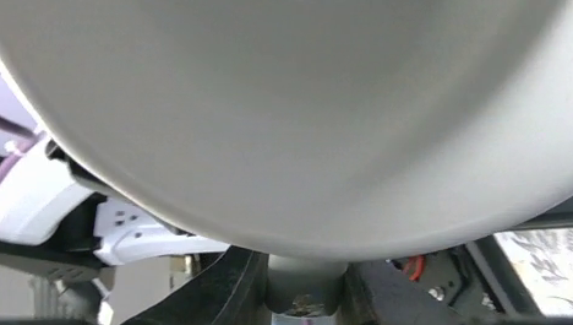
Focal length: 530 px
How far does the camera sit from the spot at pixel 451,260? No need to be exact. Write numbers in words.
Fifty-one centimetres
Compute the norm of the vector from the spot at pixel 494,63 to the spot at pixel 449,228. No need to be exact. Write numbers in words.
Three centimetres
Which is closest to the camera between the spot at pixel 301,50 and the spot at pixel 387,297?
The spot at pixel 387,297
What's the z-distance of the spot at pixel 449,228 from the camera? No need to be exact. Write numbers in words.
Nine centimetres
